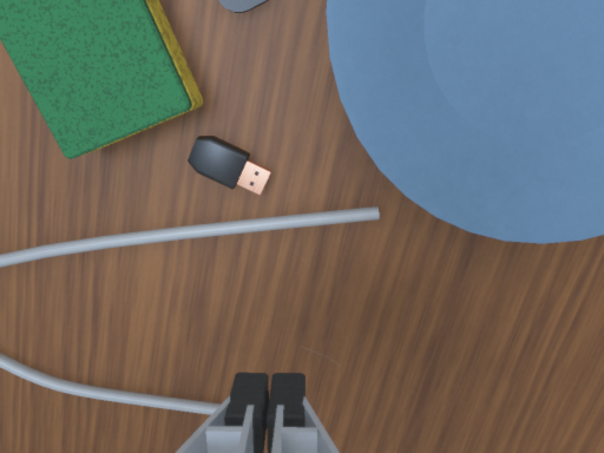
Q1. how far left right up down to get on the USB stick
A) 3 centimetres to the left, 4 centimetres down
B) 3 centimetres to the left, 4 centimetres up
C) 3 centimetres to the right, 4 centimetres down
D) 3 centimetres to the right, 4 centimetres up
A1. B)

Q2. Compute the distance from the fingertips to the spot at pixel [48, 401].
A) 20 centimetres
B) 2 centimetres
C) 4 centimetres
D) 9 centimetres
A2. A)

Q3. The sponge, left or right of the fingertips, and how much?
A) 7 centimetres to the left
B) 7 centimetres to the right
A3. A)

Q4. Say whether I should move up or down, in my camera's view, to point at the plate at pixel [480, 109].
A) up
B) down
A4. A)

